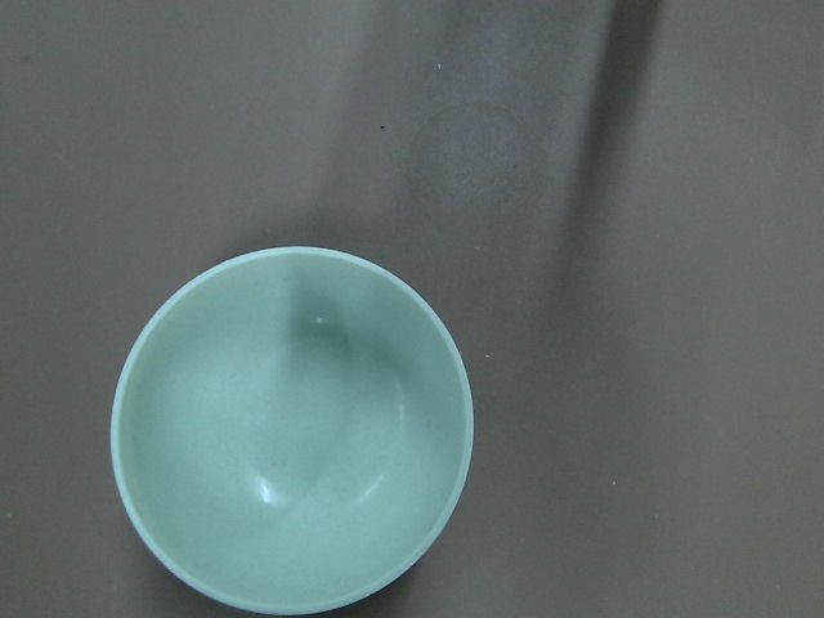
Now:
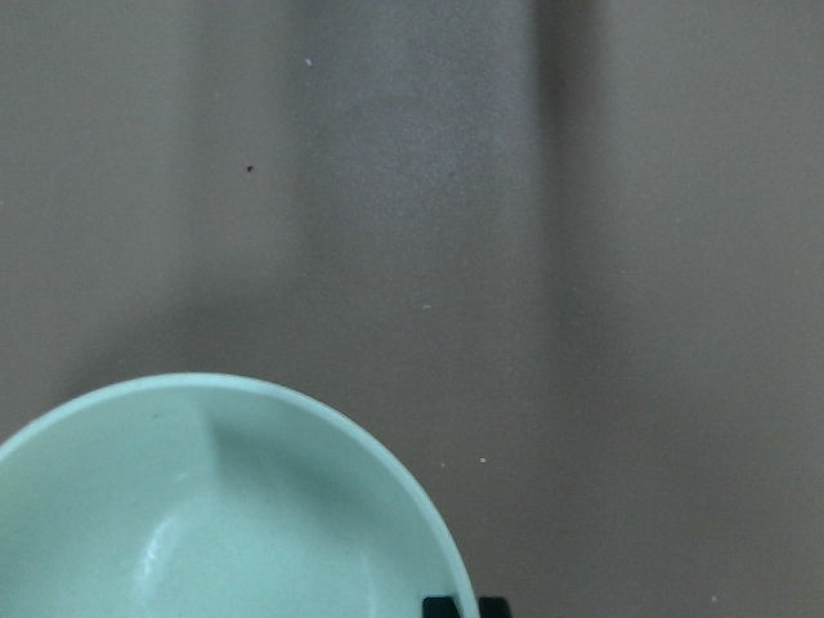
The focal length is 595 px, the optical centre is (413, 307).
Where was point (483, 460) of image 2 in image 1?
[488, 356]
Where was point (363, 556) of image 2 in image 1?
[397, 393]
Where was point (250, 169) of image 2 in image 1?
[382, 127]
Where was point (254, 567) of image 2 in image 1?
[325, 382]
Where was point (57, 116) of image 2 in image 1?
[262, 59]
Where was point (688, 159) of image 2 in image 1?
[675, 197]
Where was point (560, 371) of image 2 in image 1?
[553, 313]
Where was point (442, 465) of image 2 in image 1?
[460, 352]
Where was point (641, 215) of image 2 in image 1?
[634, 226]
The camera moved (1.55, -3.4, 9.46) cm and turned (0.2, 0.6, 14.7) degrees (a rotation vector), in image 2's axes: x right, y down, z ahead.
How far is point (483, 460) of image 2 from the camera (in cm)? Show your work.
Match in image 1: (488, 356)
Lens distortion: small
With the camera's turn undone = (488, 356) rotated by (-0.2, -0.6, -14.7) degrees = (492, 338)
Shift in y = 338 - 460 = -122 px
Pixels from centre = 338 - 307 = 31 px
Depth = (focal length * move down - pixels from centre * move ahead) / shift = (595 * (-3.4) - 31 * 9.46) / (-122) = (-2023 - 293.26) / (-122) = -2316.26 / (-122) = 19.0 cm
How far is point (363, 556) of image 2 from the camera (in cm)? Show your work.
Match in image 1: (397, 393)
Lens distortion: small
With the camera's turn undone = (397, 393) rotated by (-0.2, -0.6, -14.7) degrees = (413, 397)
Shift in y = 397 - 556 = -159 px
Pixels from centre = 397 - 307 = 90 px
Depth = (focal length * move down - pixels from centre * move ahead) / shift = (595 * (-3.4) - 90 * 9.46) / (-159) = (-2023 - 851.4) / (-159) = -2874.4 / (-159) = 18.1 cm
